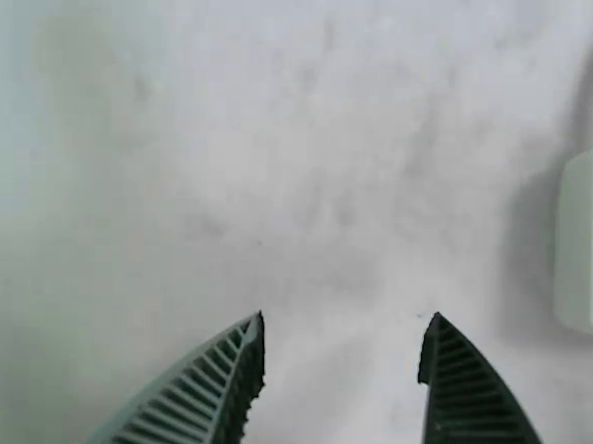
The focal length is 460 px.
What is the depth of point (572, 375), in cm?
13.0
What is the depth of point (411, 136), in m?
0.130
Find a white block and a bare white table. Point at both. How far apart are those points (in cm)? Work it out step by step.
White block: at (589, 240), depth ≈ 12.1 cm
Bare white table: at (270, 154), depth ≈ 13.5 cm
Offset in the image plane ≈ 8.6 cm
Depth offset = 13.5 - 12.1 = 1.4 cm
Total distance = √(offset in the image plane² + depth offset²) = √(8.6² + 1.4²) = 8.7 cm
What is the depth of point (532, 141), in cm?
12.6
